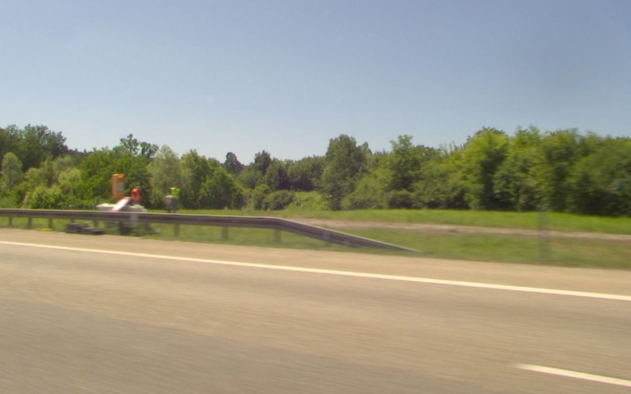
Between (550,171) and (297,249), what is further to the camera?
(550,171)

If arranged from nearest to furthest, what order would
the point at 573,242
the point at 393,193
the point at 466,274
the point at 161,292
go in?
the point at 161,292
the point at 466,274
the point at 573,242
the point at 393,193

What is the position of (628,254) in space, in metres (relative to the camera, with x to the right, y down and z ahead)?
(7.32, 1.29, 13.33)

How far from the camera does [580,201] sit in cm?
3001

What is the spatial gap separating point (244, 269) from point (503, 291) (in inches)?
184

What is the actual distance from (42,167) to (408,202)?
4727cm

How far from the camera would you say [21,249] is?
13.6m

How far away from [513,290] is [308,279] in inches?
126

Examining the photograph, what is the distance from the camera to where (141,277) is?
376 inches

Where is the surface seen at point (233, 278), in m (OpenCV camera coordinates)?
(-1.39, 1.31, 9.49)

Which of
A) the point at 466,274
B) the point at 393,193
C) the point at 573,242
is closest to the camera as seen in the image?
the point at 466,274

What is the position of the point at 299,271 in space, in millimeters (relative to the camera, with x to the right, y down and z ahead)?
(-309, 1310, 10370)

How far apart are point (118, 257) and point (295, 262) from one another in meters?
3.89

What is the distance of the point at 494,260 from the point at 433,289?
3934 mm

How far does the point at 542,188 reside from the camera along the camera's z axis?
30.2 m

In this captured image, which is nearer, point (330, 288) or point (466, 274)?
point (330, 288)

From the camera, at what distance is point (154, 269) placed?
1050 centimetres

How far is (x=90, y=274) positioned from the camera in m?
9.84

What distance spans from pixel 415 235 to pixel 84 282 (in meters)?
11.8

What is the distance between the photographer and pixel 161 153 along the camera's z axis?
75.9 meters

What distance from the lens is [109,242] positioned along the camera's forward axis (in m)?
15.8

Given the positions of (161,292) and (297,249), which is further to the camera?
(297,249)

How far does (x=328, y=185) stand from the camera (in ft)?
222
